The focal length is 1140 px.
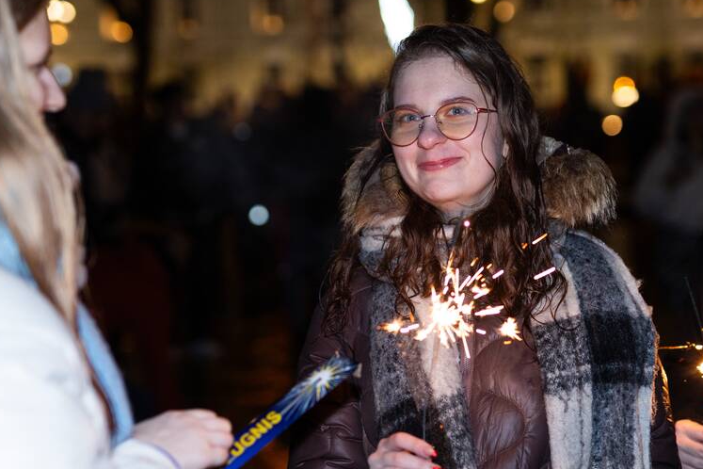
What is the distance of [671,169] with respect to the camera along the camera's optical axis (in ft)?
30.8

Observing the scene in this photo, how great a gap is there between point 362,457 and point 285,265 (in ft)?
27.4

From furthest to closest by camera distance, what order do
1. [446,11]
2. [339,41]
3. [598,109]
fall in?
[339,41], [598,109], [446,11]

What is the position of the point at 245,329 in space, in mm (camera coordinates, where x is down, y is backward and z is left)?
(1069, -12958, 1201)

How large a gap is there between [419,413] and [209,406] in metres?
6.31

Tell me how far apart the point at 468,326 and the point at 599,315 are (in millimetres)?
317

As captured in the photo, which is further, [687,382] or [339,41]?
[339,41]

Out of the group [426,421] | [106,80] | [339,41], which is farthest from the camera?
[339,41]

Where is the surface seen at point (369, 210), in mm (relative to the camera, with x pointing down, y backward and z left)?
(-64, -3041, -48)

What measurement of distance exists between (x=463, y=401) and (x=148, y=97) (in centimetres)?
1041

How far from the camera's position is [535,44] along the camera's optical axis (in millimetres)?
54112

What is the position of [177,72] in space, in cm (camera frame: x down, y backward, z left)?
(-780, -5514, 836)

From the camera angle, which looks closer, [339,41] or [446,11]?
[446,11]

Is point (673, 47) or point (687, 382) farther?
point (673, 47)

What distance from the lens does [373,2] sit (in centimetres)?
5025

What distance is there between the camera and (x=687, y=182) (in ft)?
30.0

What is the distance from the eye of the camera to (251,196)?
1188 centimetres

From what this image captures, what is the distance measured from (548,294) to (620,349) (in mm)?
223

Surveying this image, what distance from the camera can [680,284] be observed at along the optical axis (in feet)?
11.7

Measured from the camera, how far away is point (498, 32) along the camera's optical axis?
15961 millimetres

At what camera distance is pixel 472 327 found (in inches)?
112

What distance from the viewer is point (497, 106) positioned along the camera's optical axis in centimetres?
295

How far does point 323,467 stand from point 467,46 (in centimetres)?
113
